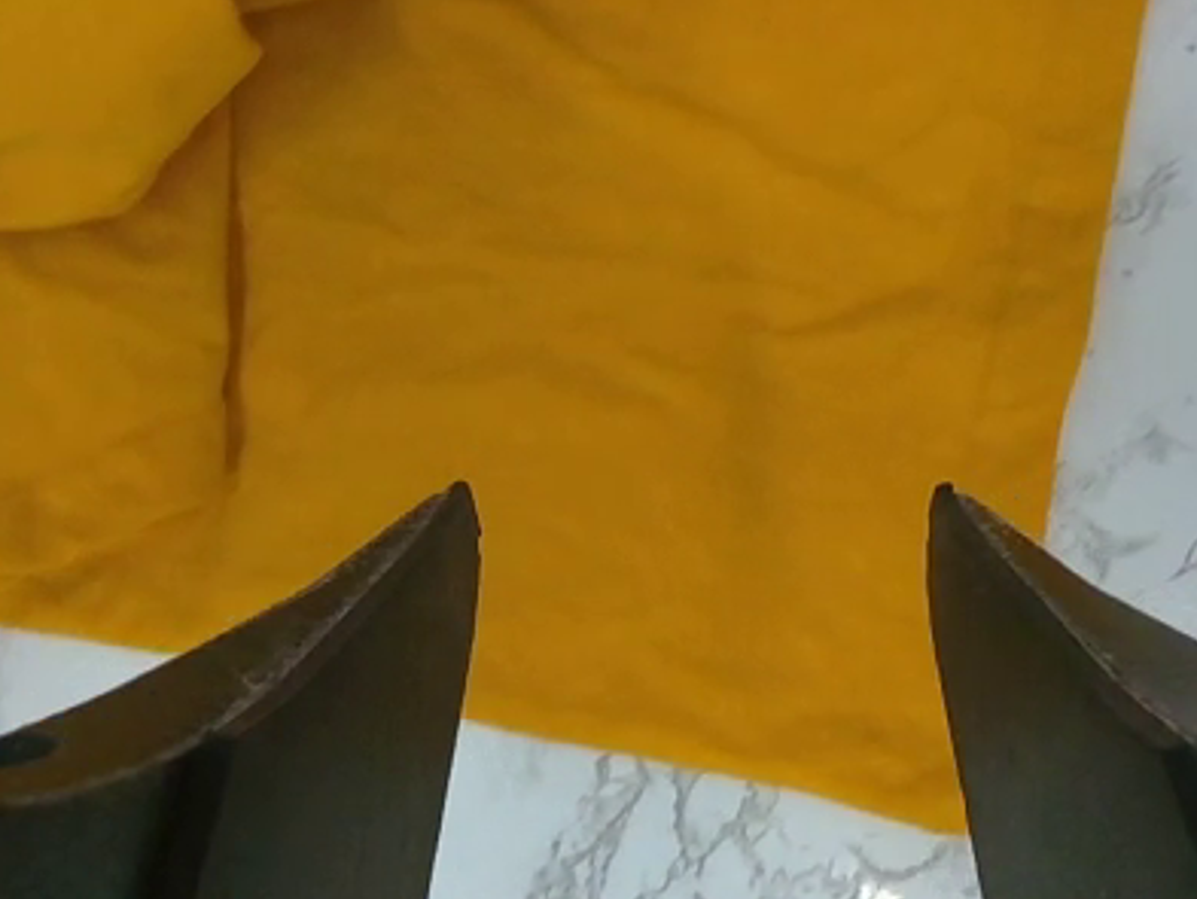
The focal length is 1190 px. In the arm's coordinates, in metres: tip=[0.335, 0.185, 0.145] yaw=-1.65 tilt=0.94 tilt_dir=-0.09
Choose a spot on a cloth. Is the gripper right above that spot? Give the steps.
Cloth: pixel (583, 111)
Spot straight below the gripper: (697, 486)
Gap right in the image ≈ -0.026 m
Gap up in the image ≈ 0.088 m
Image right, in the arm's axes = (cos(yaw), sin(yaw)) = (cos(-1.65), sin(-1.65)) = (-0.079, -0.997)
Image up, in the arm's axes = (-sin(yaw), cos(yaw)) = (0.997, -0.079)
Move = gap right × image right + gap up × image up = -0.026 × (-0.079, -0.997) + 0.088 × (0.997, -0.079) = (0.090, 0.019) m
Goal = tip + move = (0.335, 0.185) + (0.090, 0.019) = (0.425, 0.204) m
Distance to move = √(0.090² + 0.019²) = 0.092 m
Lined up (within 0.02 m)? 0.092 ≥ 0.02, so no
